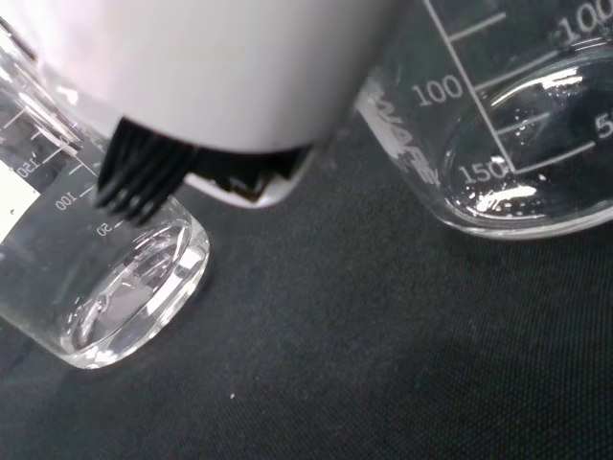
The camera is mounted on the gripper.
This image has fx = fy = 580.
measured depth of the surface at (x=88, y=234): 0.21 m
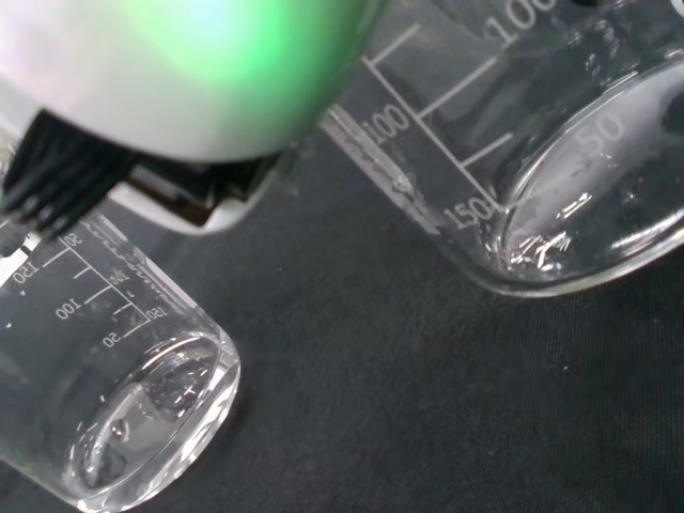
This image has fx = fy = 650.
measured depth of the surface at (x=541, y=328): 0.13 m
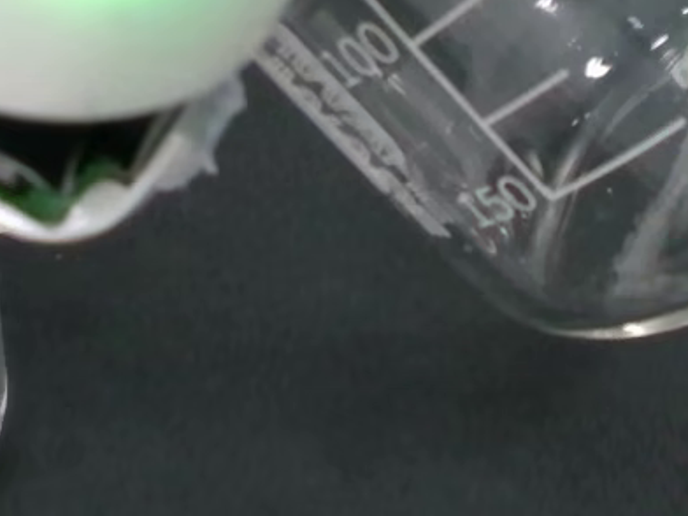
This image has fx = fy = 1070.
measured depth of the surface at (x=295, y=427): 0.27 m
